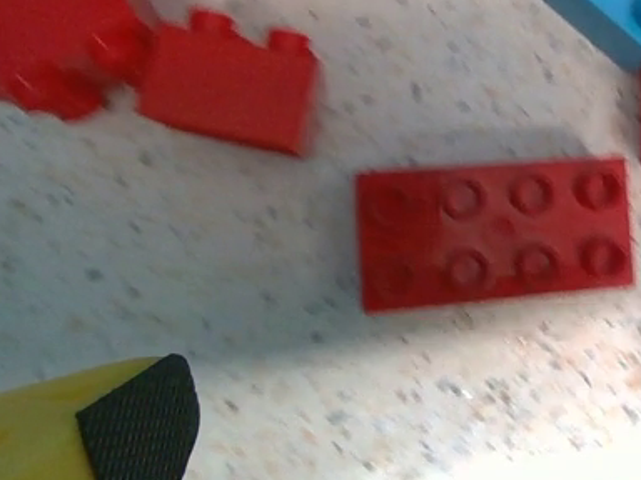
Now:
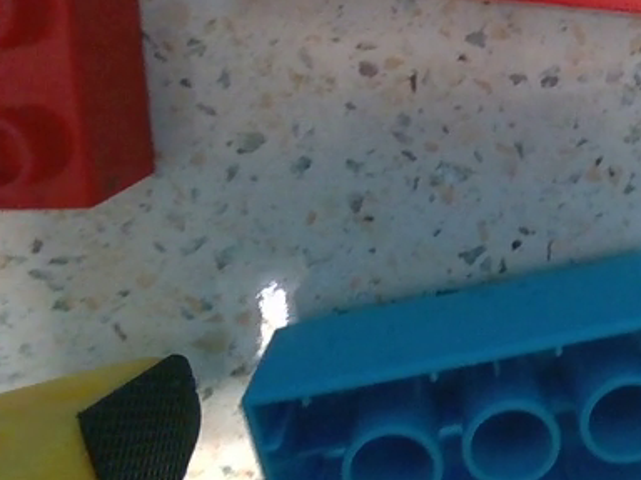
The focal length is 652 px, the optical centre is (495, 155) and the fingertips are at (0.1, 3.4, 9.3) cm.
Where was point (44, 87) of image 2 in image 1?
[614, 229]
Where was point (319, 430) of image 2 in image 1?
out of view
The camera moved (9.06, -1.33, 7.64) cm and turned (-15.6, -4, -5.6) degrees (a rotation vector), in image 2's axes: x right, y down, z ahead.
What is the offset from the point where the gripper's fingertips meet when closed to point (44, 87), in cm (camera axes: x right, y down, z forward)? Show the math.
Match in image 1: (614, 229)
Lens distortion: small
Corrected for the turn = (614, 229) rotated by (15.6, 4, 5.6) degrees = (663, 64)
Parallax in x = 663 - 44 = 619 px
Pixels from centre = 663 - 495 = 168 px
Depth = (focal length × move right - pixels from centre × move ahead) / parallax = (652 × 9.06 - 168 × 7.64) / 619 = (5907.12 - 1283.52) / 619 = 4623.6 / 619 = 7.5 cm
Right of the camera = (x - centre x) × depth / focal length = (44 - 495) × 7.5 / 652 = -5.2 cm
Down from the camera = (y - centre y) × depth / focal length = (87 - 155) × 7.5 / 652 = -0.8 cm
From the fingertips = (right, down, depth) - fingertips = (-5.2, -0.8, 7.5) - (0.1, 3.4, 9.3) = (-5.3, -4.2, -1.8) cm
Between the fingers? no
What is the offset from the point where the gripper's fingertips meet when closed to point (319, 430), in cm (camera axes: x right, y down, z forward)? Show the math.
Match in image 1: out of view, so can't triangulate
Depth ≈ 8.9 cm
Right of the camera = (x - centre x) × depth / focal length = (319 - 495) × 8.9 / 652 = -2.4 cm
Down from the camera = (y - centre y) × depth / focal length = (430 - 155) × 8.9 / 652 = 3.8 cm
From the fingertips = (right, down, depth) - fingertips = (-2.4, 3.8, 8.9) - (0.1, 3.4, 9.3) = (-2.5, 0.4, -0.4) cm
Between the fingers? maybe
